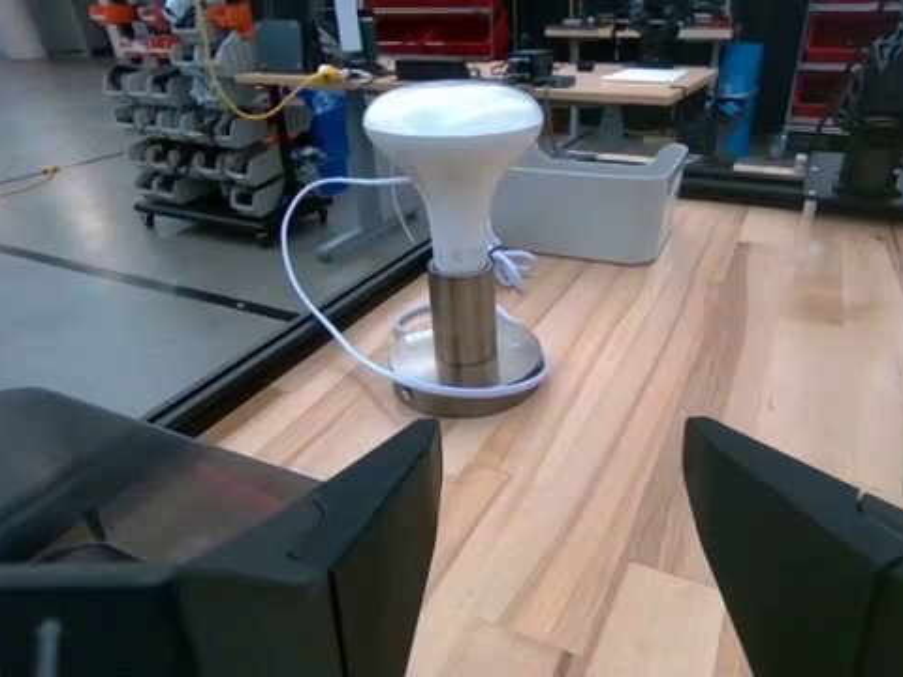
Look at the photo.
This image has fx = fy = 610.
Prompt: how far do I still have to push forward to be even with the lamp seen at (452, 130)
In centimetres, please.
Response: 21.3

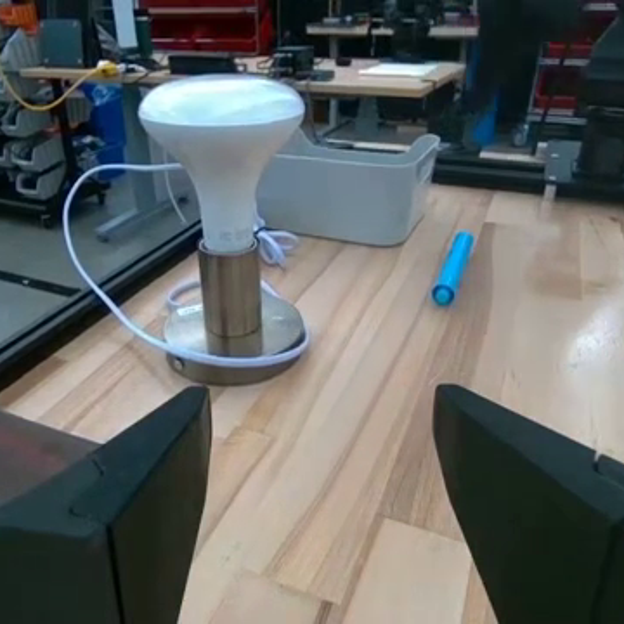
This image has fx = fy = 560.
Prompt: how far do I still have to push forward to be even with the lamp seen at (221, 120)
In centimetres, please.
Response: 21.3

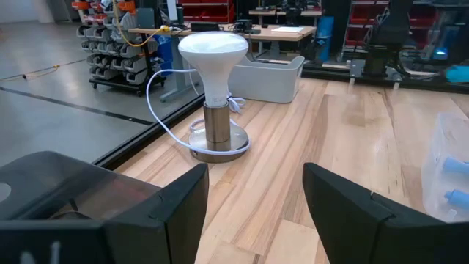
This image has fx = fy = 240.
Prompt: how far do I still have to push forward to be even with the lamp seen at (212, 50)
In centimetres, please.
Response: 21.3

